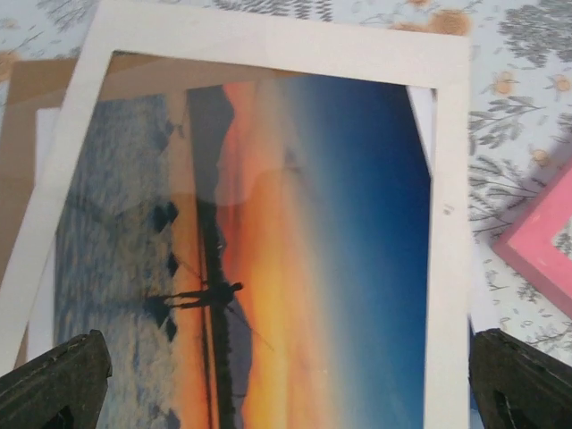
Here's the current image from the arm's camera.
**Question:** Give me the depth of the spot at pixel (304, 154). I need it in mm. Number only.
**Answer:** 280

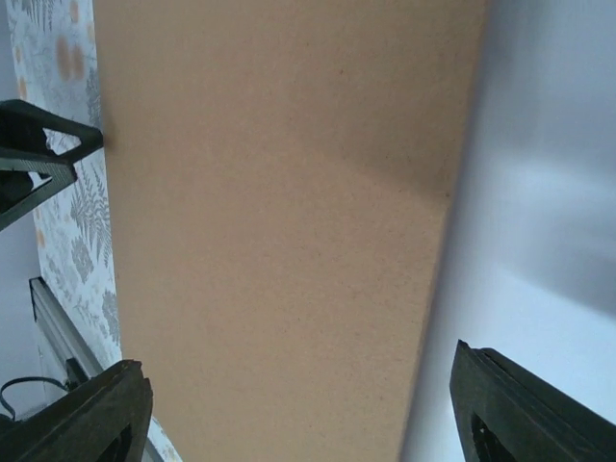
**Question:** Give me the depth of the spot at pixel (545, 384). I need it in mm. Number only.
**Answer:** 73

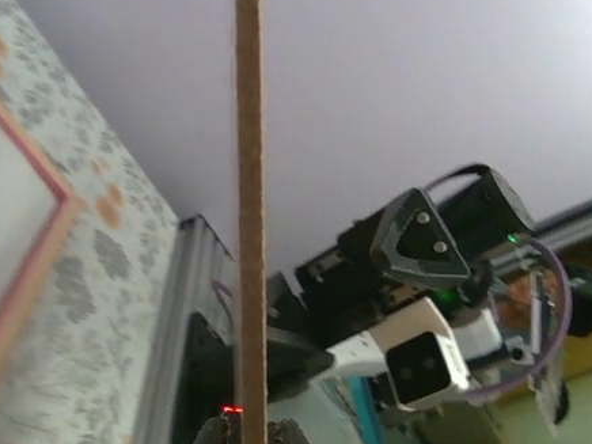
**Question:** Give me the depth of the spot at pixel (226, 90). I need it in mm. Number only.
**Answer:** 777

